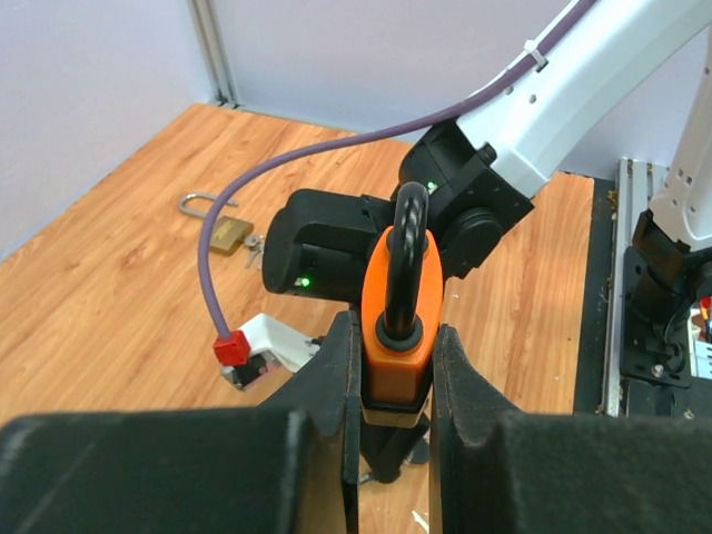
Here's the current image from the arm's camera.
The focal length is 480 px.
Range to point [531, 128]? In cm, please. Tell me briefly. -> Maybe 26.8 cm.
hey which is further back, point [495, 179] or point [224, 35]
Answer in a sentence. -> That would be point [224, 35].
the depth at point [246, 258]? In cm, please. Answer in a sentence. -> It's roughly 62.9 cm from the lens.
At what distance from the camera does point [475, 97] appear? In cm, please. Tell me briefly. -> About 29.3 cm from the camera.
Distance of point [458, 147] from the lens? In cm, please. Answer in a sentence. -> Point [458, 147] sits about 30.1 cm away.
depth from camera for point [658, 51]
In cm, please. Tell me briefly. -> Somewhere near 25.1 cm.
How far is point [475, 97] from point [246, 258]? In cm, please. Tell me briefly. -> 40.8 cm or so.
